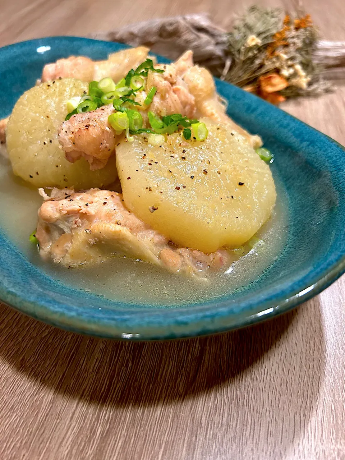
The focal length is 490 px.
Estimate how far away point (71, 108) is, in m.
0.238
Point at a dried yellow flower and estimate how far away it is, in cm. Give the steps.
Location: (272, 83)
Edges: (259, 83), (288, 83)
Size in the image = 288 − 259 = 29 px
Actual size ≈ 2.2 cm
Depth = focal length × actual size / size in the image = 490 × 2.2 / 29 = 37.2 cm
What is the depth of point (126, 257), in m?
0.222
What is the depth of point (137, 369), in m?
0.195
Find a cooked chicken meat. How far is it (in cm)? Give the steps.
Location: (166, 100)
Edges: (60, 143), (215, 87)
Size in the image = √((215 − 60)² + (143 − 87)²) = 165 px
Actual size ≈ 7.9 cm
Depth = focal length × actual size / size in the image = 490 × 7.9 / 165 = 23.5 cm
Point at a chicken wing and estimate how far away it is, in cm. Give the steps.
Location: (110, 234)
Edges: (39, 215), (226, 266)
Size in the image = √((226 − 39)² + (266 − 215)²) = 194 px
Actual size ≈ 8.6 cm
Depth = focal length × actual size / size in the image = 490 × 8.6 / 194 = 21.7 cm
